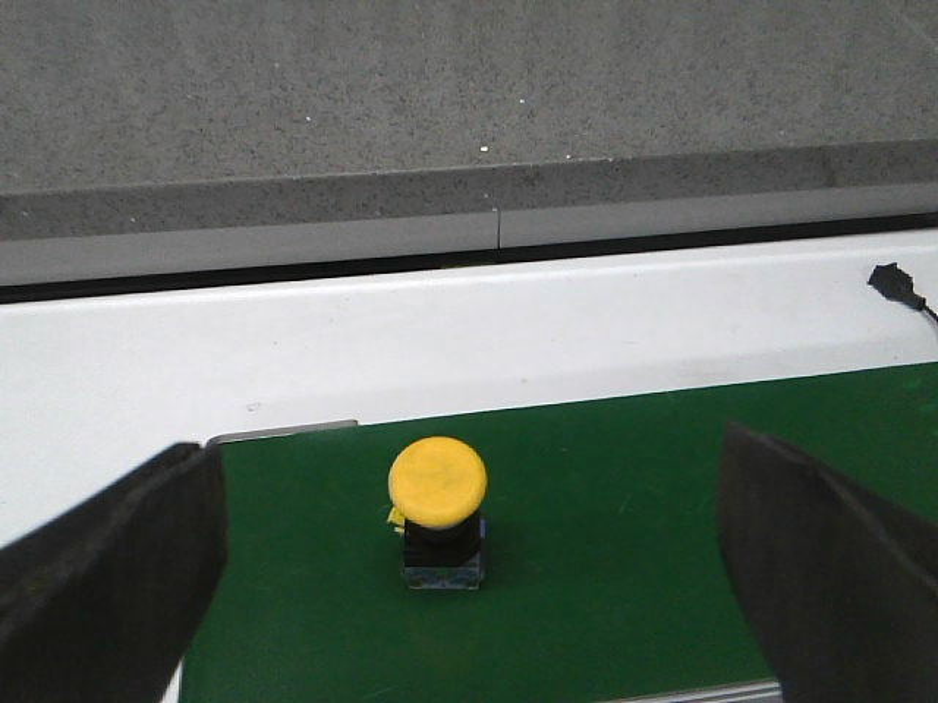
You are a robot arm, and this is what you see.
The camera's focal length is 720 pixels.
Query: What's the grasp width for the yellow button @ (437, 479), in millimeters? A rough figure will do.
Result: 37
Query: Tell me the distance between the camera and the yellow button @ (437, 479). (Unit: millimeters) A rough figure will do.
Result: 277
